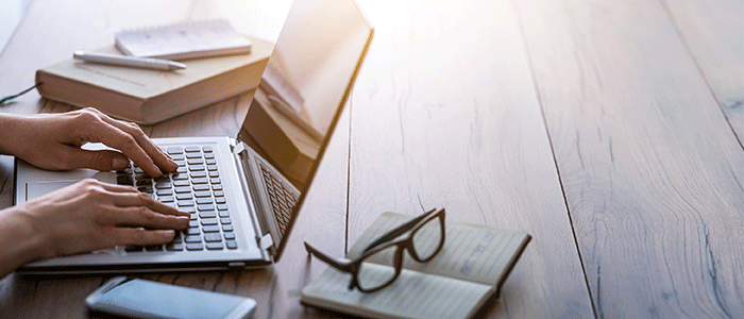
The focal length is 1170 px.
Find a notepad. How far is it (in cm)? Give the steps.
Position in the image: (184, 40)
Edge pixels: (115, 43), (249, 39)
Span in pixels = √((249 − 115)² + (43 − 39)²) = 134 px
Actual span ≈ 15.2 cm
Depth = focal length × actual span / span in pixels = 1170 × 15.2 / 134 = 132.7 cm
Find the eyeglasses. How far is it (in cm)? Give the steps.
Position in the image: (390, 250)
Edge pixels: (340, 270), (443, 228)
Span in pixels = √((443 − 340)² + (270 − 228)²) = 111 px
Actual span ≈ 8.9 cm
Depth = focal length × actual span / span in pixels = 1170 × 8.9 / 111 = 93.8 cm
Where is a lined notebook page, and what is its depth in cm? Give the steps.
Position in the image: (456, 251)
Edge pixels: (358, 240), (516, 255)
Span in pixels = √((516 − 358)² + (255 − 240)²) = 159 px
Actual span ≈ 12.9 cm
Depth = focal length × actual span / span in pixels = 1170 × 12.9 / 159 = 94.9 cm
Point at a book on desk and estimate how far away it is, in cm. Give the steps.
Position in the image: (153, 85)
Edge pixels: (40, 94), (259, 77)
Span in pixels = √((259 − 40)² + (94 − 77)²) = 220 px
Actual span ≈ 23.3 cm
Depth = focal length × actual span / span in pixels = 1170 × 23.3 / 220 = 123.9 cm
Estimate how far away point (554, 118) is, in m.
1.26
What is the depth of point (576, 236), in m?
1.03
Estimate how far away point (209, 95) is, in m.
1.27
